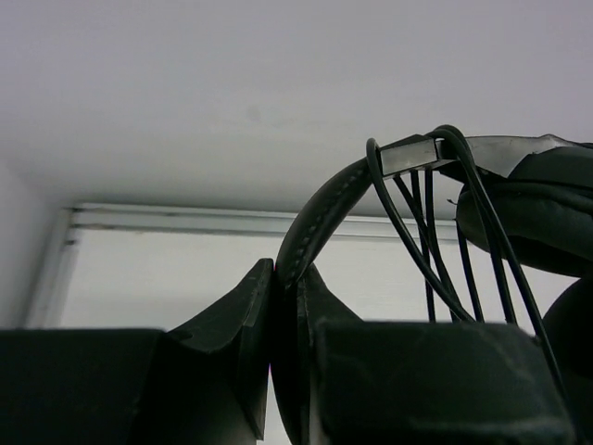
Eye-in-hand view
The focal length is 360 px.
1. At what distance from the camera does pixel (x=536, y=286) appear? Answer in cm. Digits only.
64.5
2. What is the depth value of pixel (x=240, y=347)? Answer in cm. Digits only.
7.0
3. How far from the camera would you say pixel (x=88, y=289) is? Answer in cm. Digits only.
53.4
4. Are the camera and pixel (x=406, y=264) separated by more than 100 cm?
no
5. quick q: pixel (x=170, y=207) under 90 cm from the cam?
yes
